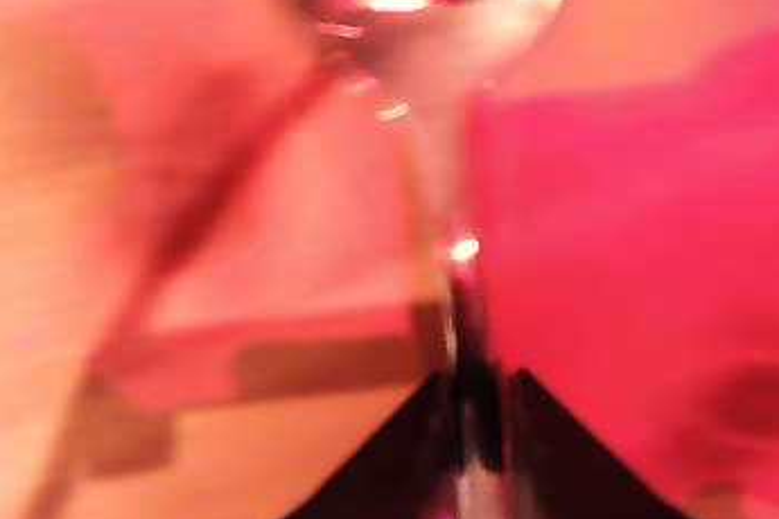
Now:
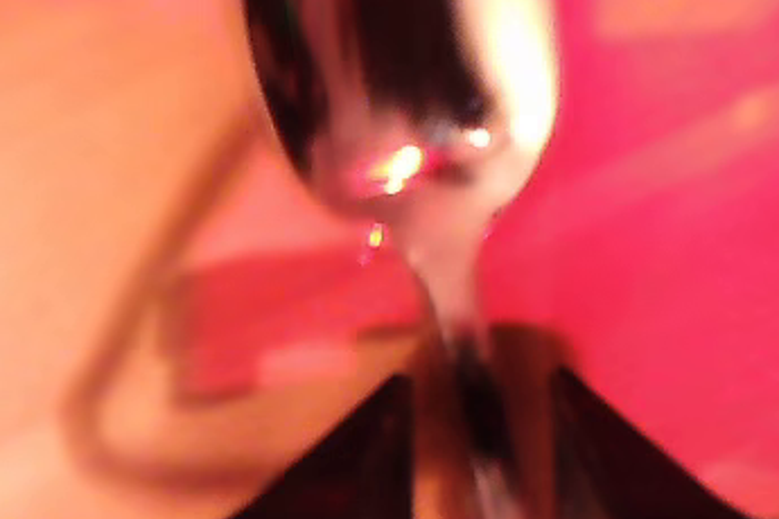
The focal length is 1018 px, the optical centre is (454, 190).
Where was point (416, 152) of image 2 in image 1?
moved
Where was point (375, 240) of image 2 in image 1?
moved
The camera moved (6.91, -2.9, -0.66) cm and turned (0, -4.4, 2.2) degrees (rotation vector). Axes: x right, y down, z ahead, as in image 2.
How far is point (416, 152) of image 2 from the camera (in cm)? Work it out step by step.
Same point in image 1: it moved, so can't triangulate
Depth by eye ≈ 13.3 cm
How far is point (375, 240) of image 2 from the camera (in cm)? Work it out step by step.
Same point in image 1: it moved, so can't triangulate
Depth by eye ≈ 14.9 cm
